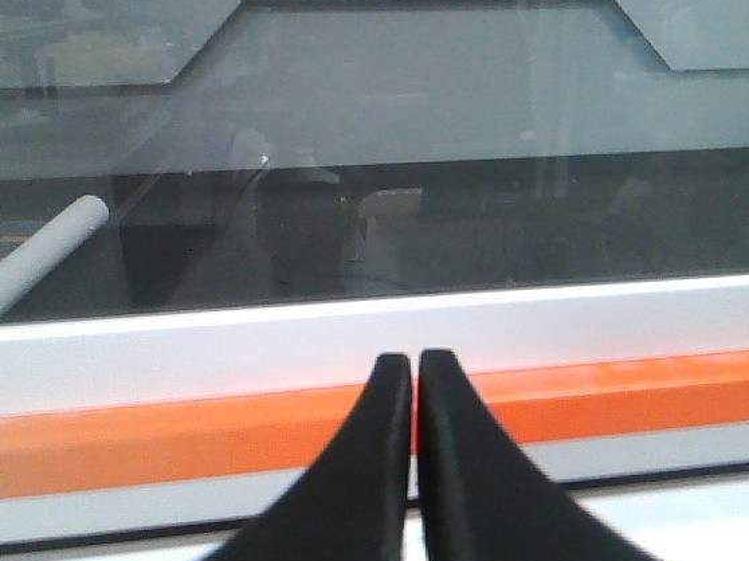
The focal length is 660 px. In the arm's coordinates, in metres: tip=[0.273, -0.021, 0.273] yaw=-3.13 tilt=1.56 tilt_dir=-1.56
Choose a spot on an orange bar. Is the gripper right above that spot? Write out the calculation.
Orange bar: at (189, 439)
Going straight down, the gripper lands at: (417, 508)
Gap right in the picture ~ -0.088 m
Gap up in the picture ~ 0.111 m
Picture right, in the arm's axes = (cos(yaw), sin(yaw)) = (cos(-3.13), sin(-3.13)) = (-1.000, -0.012)
Picture up, in the arm's axes = (-sin(yaw), cos(yaw)) = (0.012, -1.000)
Move = gap right * picture right + gap up * picture up = -0.088 * (-1.000, -0.012) + 0.111 * (0.012, -1.000) = (0.089, -0.110) m
Goal = tip + move = (0.273, -0.021) + (0.089, -0.110) = (0.362, -0.131) m
Length of the move = sqrt(0.089**2 + (-0.110)**2) = 0.141 m
Lined up (within 0.02 m)? 0.141 >= 0.02, so no
